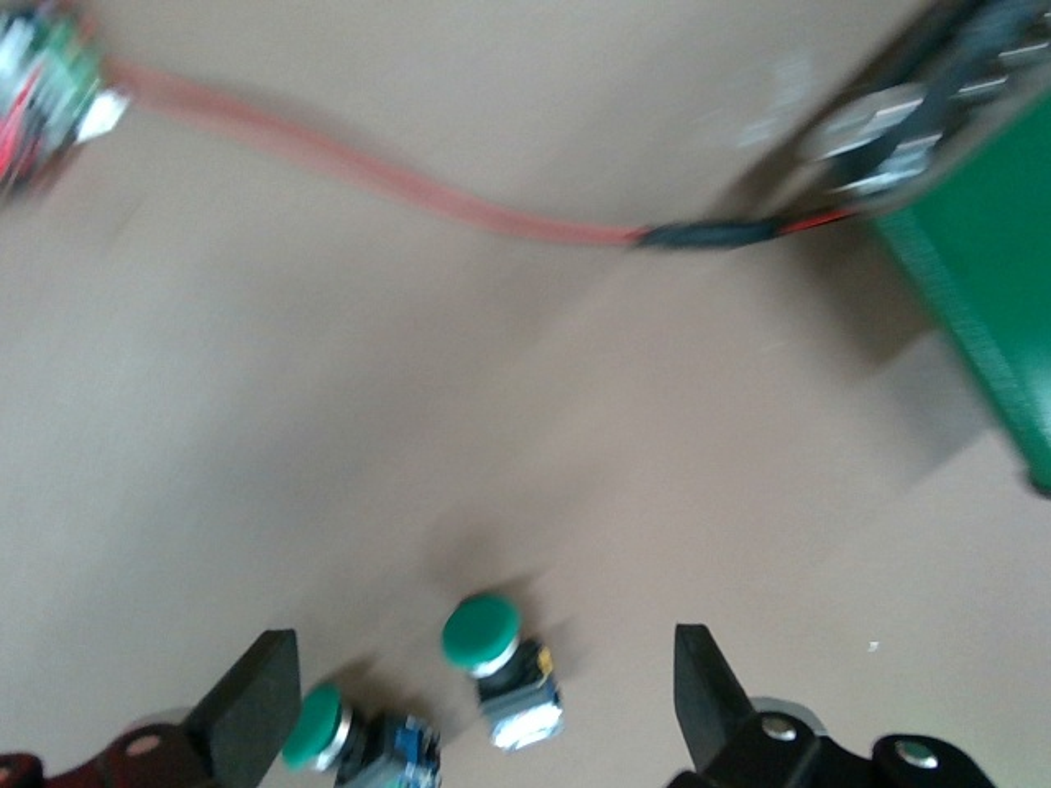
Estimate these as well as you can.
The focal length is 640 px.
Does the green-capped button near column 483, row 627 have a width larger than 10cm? No
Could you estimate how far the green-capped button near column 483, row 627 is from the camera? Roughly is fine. About 12in
